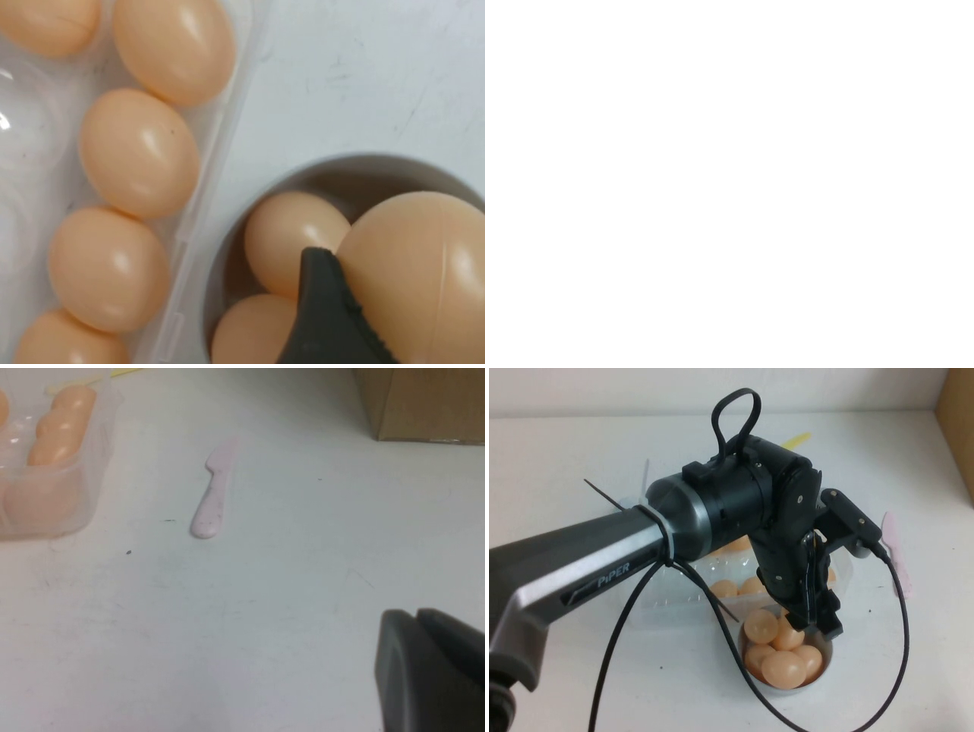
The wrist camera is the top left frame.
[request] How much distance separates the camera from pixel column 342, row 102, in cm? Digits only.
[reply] 21.0
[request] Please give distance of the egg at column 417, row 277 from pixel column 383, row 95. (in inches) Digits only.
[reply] 5.2
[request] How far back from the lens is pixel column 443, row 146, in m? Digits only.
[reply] 0.214
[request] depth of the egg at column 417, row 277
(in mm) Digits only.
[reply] 95
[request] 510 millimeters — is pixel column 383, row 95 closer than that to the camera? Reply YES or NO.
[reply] YES
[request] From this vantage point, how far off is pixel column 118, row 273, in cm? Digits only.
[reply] 17.3
